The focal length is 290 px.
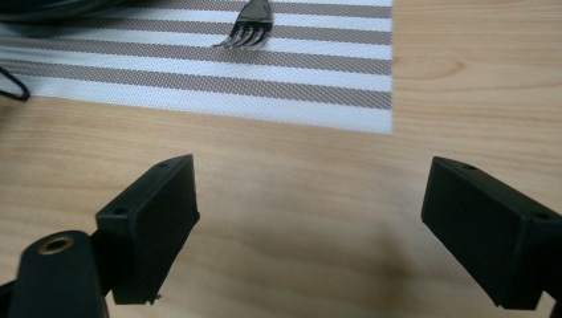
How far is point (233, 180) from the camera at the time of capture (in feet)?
0.443

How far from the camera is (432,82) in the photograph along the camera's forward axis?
0.491 ft

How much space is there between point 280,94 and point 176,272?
9.9 cm

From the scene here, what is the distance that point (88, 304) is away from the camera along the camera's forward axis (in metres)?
0.045

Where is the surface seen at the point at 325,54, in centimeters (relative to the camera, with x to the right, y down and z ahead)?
(2.6, -6.0, 16.5)

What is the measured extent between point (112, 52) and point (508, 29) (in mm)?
238

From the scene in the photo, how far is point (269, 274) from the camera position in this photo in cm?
11.5

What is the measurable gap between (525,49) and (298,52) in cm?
12.2

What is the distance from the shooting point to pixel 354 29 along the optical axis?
0.565ft

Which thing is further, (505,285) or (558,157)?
(558,157)

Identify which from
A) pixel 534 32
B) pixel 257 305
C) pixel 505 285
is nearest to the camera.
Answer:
pixel 505 285

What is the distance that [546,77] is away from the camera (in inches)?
5.69

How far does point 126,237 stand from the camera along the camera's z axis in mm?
62

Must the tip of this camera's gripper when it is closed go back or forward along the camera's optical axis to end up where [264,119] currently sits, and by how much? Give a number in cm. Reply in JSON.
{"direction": "forward", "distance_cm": 3.6}

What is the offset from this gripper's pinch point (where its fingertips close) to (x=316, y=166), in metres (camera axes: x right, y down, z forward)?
(0.008, -0.003, 0.022)

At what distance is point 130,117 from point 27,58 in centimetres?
10.0

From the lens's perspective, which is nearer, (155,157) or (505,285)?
(505,285)

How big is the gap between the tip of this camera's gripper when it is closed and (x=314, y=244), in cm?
3.0

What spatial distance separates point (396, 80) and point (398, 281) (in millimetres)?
100

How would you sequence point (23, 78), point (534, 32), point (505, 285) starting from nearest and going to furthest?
1. point (505, 285)
2. point (534, 32)
3. point (23, 78)

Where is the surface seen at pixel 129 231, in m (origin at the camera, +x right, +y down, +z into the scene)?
(-0.032, 0.016, 0.062)

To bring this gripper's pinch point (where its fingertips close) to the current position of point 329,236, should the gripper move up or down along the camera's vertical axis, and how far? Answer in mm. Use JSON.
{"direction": "down", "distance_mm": 26}

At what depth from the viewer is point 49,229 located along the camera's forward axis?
132 millimetres

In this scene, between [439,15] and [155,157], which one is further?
[439,15]

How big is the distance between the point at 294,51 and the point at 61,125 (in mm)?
139

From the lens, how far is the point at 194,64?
0.172 metres

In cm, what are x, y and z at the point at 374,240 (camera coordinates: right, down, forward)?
(3.8, 3.3, 11.7)
